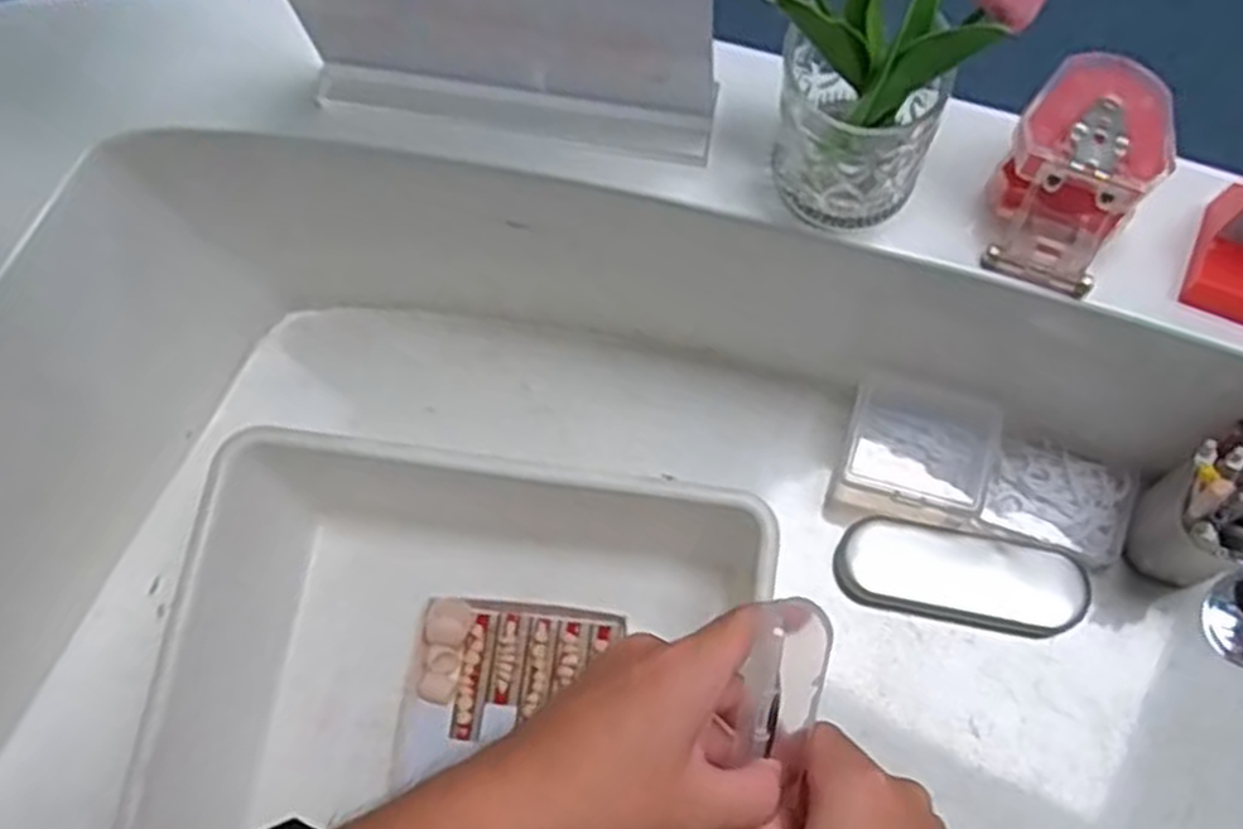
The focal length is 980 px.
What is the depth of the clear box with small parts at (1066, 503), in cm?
69.0
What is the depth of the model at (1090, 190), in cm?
49.8
